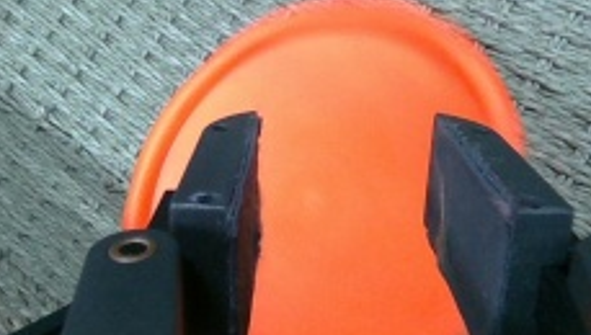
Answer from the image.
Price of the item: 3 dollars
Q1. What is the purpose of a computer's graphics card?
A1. A graphics card processes and produces the images that are shown on a display.

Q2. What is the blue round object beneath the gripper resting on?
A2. The round object is orange, not blue; it rests on a grey woven-looking surface.

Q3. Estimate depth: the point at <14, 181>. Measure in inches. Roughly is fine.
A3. 10

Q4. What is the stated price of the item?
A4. 3 dollars

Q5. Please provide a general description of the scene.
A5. Two dark gripper fingers extend into the view from the lower part of the photo. Beneath them lies a round object with a raised rim, in bright orange. It rests on a grey surface with a woven texture.

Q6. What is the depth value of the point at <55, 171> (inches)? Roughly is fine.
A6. 10

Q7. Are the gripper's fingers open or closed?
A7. The gripper's fingers are open, with a clear gap between them.

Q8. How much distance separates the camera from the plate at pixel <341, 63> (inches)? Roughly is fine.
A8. 8

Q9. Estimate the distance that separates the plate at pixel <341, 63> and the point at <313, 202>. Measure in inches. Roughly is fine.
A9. 2

